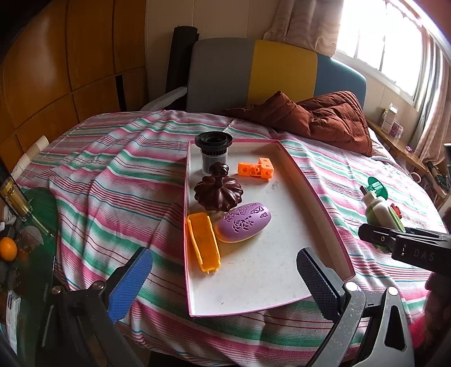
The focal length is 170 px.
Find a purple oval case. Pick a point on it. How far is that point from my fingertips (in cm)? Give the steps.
Where the fingertips would meet: at (223, 242), depth ≈ 13.1 cm
Purple oval case: at (244, 222), depth ≈ 19.5 cm
Forward = object depth - fingertip depth = 19.5 - 13.1 = 6.4 cm
Right of the fingertips ≈ 2.3 cm
Down from the fingertips ≈ -0.7 cm
Distance = sqrt(forward^2 + right^2 + down^2) = sqrt(6.4^2 + 2.3^2 + (-0.7)^2) = 6.8 cm
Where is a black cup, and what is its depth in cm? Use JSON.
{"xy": [214, 150], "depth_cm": 24.6}
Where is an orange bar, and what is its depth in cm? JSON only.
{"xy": [204, 244], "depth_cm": 18.5}
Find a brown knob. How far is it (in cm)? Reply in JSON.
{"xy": [218, 192], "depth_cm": 21.4}
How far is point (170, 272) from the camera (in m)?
0.176
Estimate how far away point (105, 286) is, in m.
0.062
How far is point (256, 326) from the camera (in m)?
0.142
